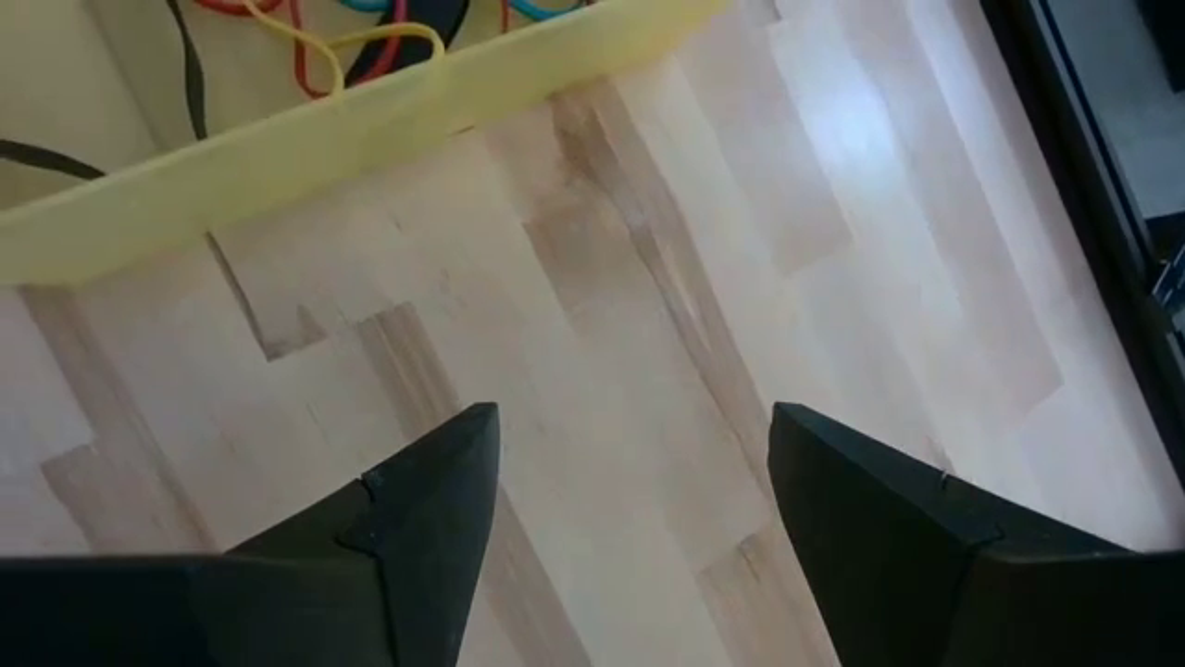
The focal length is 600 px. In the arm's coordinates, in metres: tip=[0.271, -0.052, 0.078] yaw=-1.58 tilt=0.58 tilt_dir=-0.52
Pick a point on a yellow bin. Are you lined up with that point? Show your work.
Yellow bin: at (76, 234)
Spot straight below the gripper: (534, 427)
Error right in the picture ~ -0.107 m
Error up in the picture ~ 0.039 m
Picture right, in the arm's axes = (cos(yaw), sin(yaw)) = (cos(-1.58), sin(-1.58)) = (-0.009, -1.000)
Picture up, in the arm's axes = (-sin(yaw), cos(yaw)) = (1.000, -0.009)
Move = error right * picture right + error up * picture up = -0.107 * (-0.009, -1.000) + 0.039 * (1.000, -0.009) = (0.040, 0.107) m
Goal = tip + move = (0.271, -0.052) + (0.040, 0.107) = (0.311, 0.055) m
Length of the move = sqrt(0.040**2 + 0.107**2) = 0.114 m
Lined up (within 0.02 m)? 0.114 >= 0.02, so no
